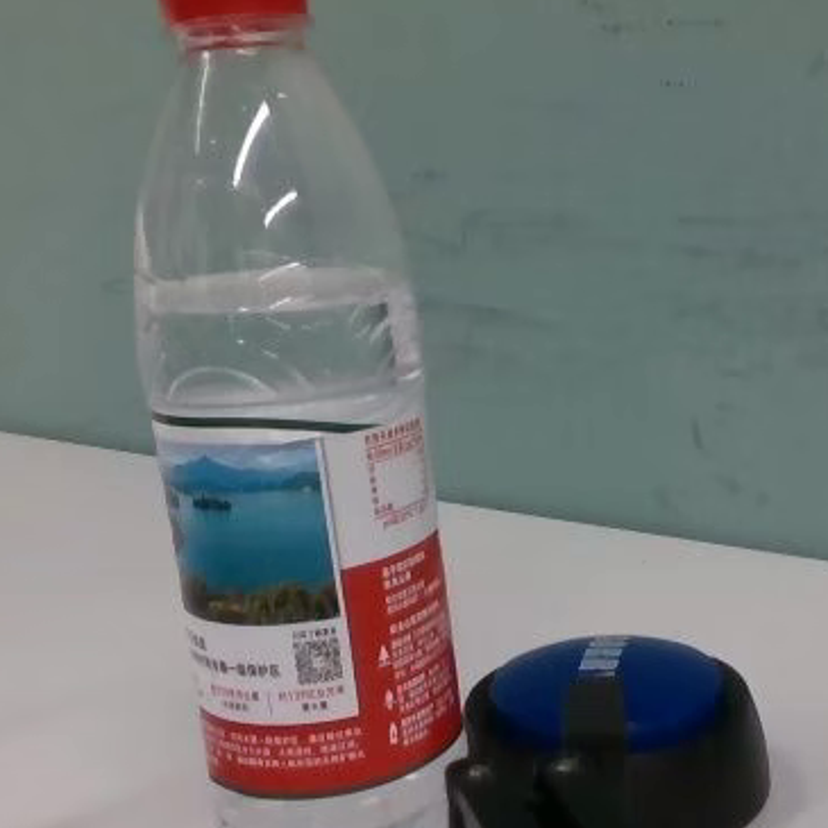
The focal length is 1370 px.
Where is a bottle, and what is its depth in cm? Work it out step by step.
Pixel: (273, 298)
Edges: (158, 443), (424, 411)
Span in pixels = √((424 − 158)² + (443 − 411)²) = 268 px
Real span ≈ 5.9 cm
Depth = focal length × real span / span in pixels = 1370 × 5.9 / 268 = 30.2 cm
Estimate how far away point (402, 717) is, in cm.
31.8
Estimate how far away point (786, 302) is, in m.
0.550
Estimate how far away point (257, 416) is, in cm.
29.2
